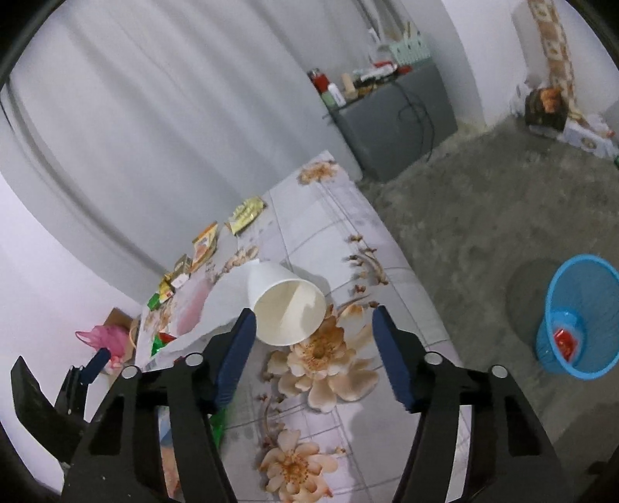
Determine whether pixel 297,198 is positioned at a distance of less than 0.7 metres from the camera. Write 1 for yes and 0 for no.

1

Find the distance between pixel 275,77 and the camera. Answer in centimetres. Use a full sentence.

From where the picture was taken, pixel 275,77 is about 76.2 centimetres away.

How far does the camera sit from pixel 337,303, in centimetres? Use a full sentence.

From the viewpoint of this photo, pixel 337,303 is 23.5 centimetres away.

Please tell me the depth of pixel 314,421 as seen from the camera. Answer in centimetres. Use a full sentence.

The estimated depth of pixel 314,421 from the camera is 17.3 centimetres.

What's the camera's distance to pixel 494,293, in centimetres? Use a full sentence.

The range from the camera to pixel 494,293 is 53.1 centimetres.

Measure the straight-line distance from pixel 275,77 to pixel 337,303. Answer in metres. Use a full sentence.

The 3D distance between pixel 275,77 and pixel 337,303 comes to 0.950 metres.

